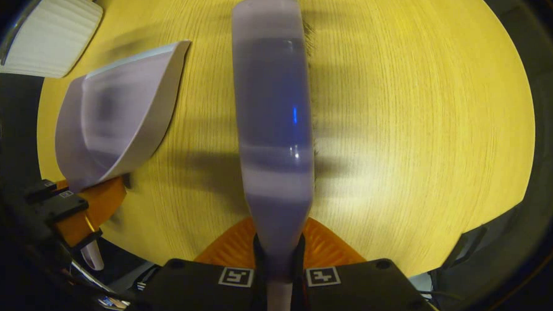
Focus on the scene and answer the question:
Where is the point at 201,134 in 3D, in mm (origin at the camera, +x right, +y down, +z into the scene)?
(-66, -20, 164)

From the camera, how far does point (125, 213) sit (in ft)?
0.637

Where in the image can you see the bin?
(53, 33)

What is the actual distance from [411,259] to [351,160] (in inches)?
7.10

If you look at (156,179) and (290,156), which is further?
(156,179)

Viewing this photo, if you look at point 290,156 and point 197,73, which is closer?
point 290,156

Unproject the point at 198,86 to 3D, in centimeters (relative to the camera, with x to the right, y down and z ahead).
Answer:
(-7.1, -6.9, 15.7)

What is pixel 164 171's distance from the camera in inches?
6.79

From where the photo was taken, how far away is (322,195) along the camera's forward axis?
16.3cm

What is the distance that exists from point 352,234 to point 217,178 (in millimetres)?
141

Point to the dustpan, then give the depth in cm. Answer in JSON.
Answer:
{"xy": [121, 107], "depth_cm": 16.4}

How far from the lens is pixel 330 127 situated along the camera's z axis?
0.152 m

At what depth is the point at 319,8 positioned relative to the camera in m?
0.132

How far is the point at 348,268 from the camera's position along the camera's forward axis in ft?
0.256

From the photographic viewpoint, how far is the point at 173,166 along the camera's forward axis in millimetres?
171

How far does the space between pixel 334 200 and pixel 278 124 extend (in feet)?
0.350

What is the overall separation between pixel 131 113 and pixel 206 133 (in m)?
0.095

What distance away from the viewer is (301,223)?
106 millimetres

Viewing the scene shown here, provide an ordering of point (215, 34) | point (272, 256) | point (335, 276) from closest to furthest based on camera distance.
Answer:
point (335, 276) < point (272, 256) < point (215, 34)
